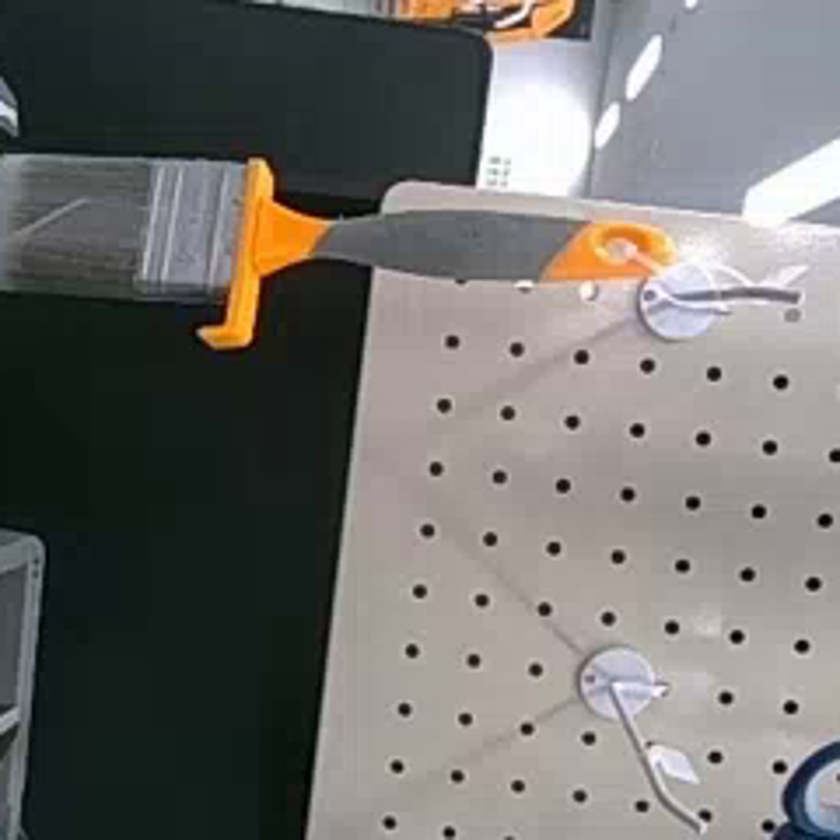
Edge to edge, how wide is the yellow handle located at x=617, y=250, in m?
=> 0.018 m wide.
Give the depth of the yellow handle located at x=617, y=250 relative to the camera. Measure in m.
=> Roughly 0.247 m from the viewpoint.
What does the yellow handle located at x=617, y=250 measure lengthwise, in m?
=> It comes to about 0.036 m.
